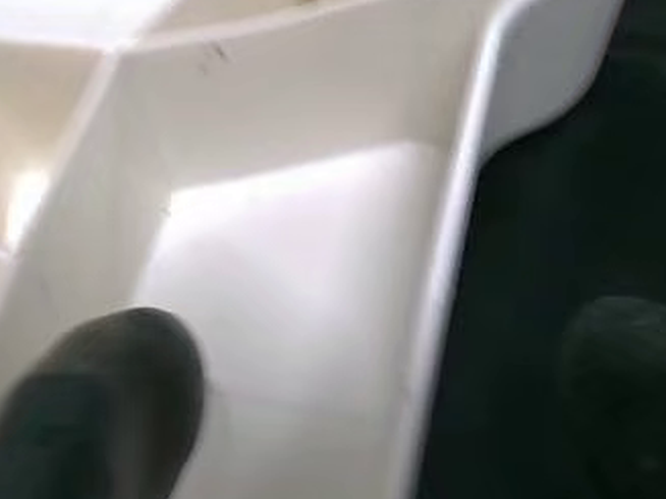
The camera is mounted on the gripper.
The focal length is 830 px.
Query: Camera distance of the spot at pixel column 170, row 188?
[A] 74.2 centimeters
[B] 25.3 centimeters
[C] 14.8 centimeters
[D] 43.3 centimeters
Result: [C]
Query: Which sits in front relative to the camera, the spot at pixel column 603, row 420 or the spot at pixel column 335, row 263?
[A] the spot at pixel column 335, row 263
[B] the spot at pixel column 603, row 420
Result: [B]
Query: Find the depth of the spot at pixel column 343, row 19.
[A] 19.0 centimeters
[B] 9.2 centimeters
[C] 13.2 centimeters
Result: [C]
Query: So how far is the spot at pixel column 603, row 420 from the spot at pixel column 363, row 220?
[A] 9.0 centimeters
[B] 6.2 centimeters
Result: [B]
